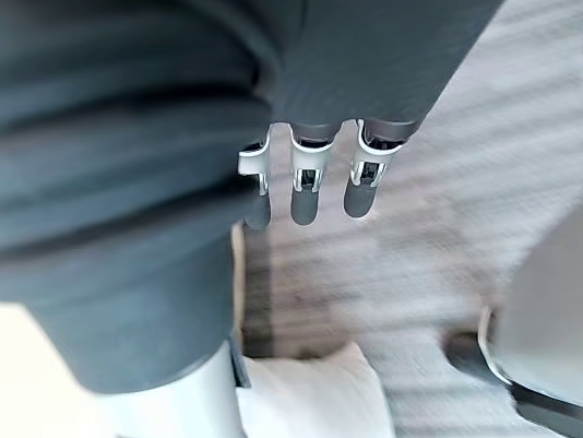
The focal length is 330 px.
<question>Need to know the nearer one: the surface at (244, 142) or the surface at (449, 155).</question>
<answer>surface at (244, 142)</answer>
<question>Compute the depth of the surface at (468, 153) in camera coordinates. Report lengths in m. Number only.</question>
<answer>0.573</answer>
<question>the depth at the surface at (468, 234) in m? Number only.</question>
<answer>0.527</answer>
<question>Depth of the surface at (399, 186) from the viewer in m? Number only.</question>
<answer>0.593</answer>
